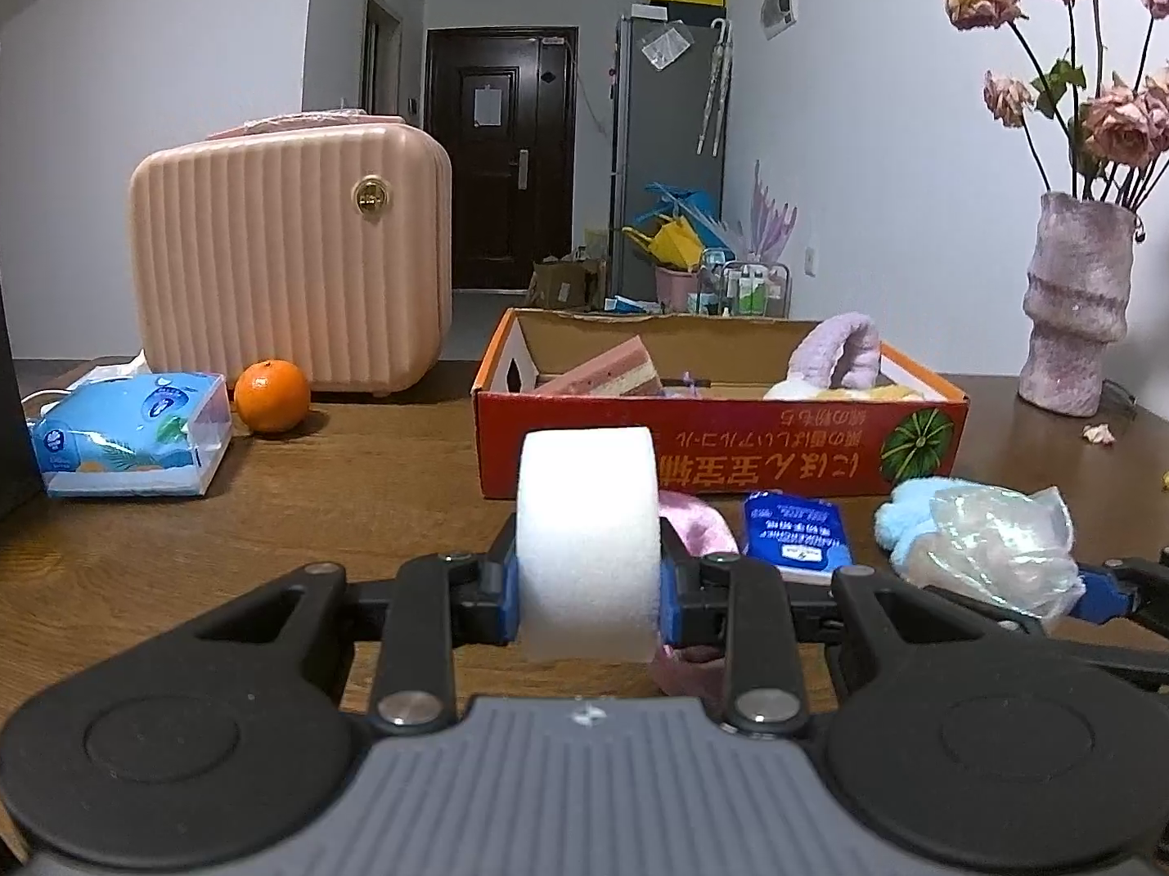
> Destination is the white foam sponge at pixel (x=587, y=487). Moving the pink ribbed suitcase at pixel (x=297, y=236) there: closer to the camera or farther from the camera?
closer
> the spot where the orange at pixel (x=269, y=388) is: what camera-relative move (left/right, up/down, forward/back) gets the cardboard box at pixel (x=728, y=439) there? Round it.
left: 33 centimetres, up: 3 centimetres, forward: 6 centimetres
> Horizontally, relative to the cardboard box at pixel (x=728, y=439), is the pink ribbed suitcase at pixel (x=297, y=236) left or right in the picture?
left
